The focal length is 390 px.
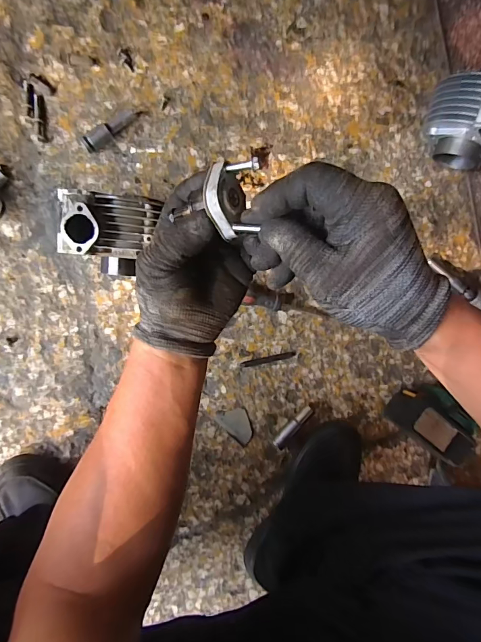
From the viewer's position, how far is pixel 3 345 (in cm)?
52.1

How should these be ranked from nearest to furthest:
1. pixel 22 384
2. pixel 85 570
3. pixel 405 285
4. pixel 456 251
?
pixel 405 285, pixel 85 570, pixel 22 384, pixel 456 251

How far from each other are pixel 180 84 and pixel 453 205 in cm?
43.4

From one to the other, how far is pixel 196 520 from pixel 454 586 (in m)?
0.406

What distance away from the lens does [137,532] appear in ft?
0.924

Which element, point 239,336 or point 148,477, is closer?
point 148,477

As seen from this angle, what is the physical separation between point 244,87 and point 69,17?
0.777ft

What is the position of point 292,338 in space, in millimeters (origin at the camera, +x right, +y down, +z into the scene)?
(76, 26, 579)

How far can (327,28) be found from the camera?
54.8cm

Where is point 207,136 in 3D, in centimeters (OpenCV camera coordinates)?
(-4.6, -25.4, 53.9)

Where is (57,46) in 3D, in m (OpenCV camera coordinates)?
(-0.235, -0.351, 0.502)

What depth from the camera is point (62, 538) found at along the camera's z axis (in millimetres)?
272

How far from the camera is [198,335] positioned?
315 mm

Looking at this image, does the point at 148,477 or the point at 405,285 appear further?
the point at 148,477

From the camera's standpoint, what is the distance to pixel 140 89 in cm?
52.1

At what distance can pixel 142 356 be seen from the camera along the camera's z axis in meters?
0.311

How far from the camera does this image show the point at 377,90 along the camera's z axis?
0.565 metres

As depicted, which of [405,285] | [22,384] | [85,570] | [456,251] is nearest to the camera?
[405,285]

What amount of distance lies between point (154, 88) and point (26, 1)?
182mm

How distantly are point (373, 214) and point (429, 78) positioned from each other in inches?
19.79

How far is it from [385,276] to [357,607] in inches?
10.05

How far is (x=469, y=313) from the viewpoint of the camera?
9.45 inches

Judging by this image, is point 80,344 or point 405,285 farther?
point 80,344
